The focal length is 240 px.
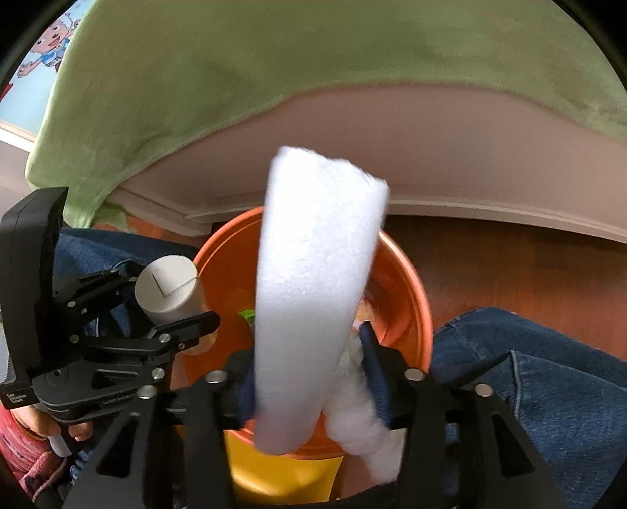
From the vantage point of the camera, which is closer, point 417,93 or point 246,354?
point 246,354

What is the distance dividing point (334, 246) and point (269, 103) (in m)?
0.134

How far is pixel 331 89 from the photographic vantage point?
0.415 ft

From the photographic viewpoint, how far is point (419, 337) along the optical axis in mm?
166

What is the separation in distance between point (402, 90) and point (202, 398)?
19.6cm

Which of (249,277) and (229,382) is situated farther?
(249,277)

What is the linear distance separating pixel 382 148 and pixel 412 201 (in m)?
0.141

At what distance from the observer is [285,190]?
0.217 ft

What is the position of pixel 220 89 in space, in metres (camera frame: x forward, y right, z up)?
(0.118, -0.064, 0.123)

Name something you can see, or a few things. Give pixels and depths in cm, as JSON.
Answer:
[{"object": "white foam roll", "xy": [314, 282], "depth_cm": 7.5}]

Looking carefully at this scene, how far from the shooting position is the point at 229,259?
0.249 meters

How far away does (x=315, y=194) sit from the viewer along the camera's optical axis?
6.7 cm

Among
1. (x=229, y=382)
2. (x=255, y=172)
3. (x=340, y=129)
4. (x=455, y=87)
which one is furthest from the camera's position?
(x=255, y=172)

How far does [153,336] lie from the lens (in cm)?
11.4

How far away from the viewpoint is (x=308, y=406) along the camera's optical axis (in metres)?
0.094

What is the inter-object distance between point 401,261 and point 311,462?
0.905 feet

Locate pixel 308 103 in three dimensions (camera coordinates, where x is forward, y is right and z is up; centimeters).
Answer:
(14.5, -0.5, 12.3)

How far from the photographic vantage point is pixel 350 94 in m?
0.131
